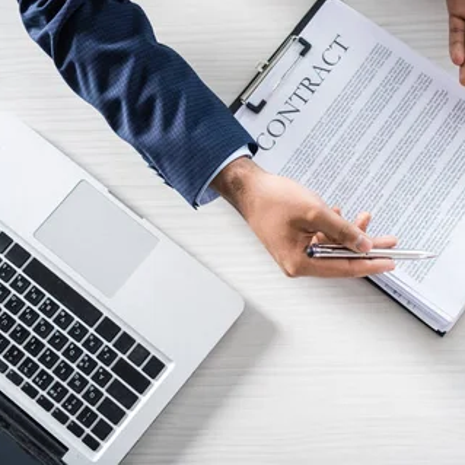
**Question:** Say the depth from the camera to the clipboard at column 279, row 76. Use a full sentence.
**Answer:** The clipboard at column 279, row 76 has a depth from the camera of 1.177 m.

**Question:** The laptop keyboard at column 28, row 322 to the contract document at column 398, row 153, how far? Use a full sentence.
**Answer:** The distance of the laptop keyboard at column 28, row 322 from the contract document at column 398, row 153 is about 0.389 m.

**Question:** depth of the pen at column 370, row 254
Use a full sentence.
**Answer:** Measured from the camera, the pen at column 370, row 254 is 1.081 m away.

